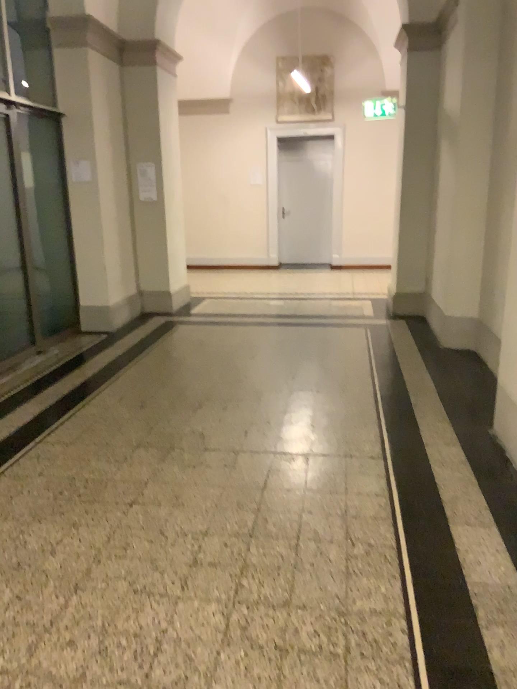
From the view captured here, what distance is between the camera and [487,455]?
10.4 ft

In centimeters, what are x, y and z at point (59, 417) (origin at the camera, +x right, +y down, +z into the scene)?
(-130, 53, 378)

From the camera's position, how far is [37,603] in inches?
81.7

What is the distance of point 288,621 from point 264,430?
162 centimetres

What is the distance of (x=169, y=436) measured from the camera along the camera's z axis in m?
3.48

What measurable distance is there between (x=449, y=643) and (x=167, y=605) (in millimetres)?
964

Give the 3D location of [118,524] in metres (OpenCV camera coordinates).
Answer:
(-0.62, 0.84, 2.56)

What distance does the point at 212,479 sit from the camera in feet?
9.66

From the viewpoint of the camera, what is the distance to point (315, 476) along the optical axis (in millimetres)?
2961

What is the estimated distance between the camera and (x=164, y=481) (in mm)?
2928

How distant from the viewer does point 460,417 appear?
3678 mm

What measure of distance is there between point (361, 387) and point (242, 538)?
2.04m

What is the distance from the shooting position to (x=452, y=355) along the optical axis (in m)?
4.99

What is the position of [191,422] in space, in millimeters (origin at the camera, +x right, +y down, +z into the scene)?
(-423, 548, 3678)

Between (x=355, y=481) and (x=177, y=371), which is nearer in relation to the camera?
(x=355, y=481)

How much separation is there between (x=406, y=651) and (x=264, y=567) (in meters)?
0.63

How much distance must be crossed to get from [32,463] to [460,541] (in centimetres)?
222

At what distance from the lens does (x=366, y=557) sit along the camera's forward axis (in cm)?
230

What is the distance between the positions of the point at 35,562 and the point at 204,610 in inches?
30.1
